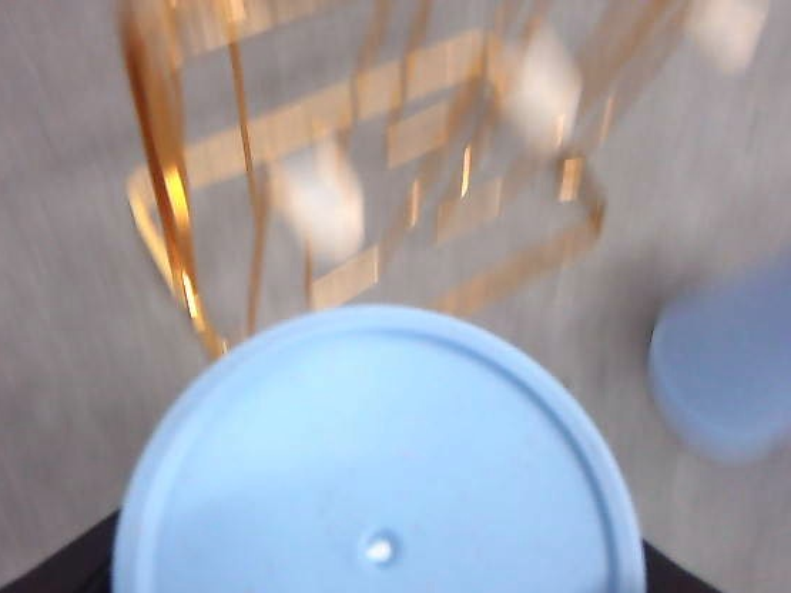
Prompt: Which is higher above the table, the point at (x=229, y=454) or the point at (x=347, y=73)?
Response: The point at (x=229, y=454) is higher.

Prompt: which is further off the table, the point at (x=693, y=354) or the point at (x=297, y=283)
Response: It's the point at (x=693, y=354).

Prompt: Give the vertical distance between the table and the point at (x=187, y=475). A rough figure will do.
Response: Its height is 9 inches.

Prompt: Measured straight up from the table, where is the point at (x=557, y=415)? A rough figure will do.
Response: It's 9 inches up.

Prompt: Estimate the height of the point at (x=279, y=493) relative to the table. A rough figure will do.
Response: It's 9 inches up.

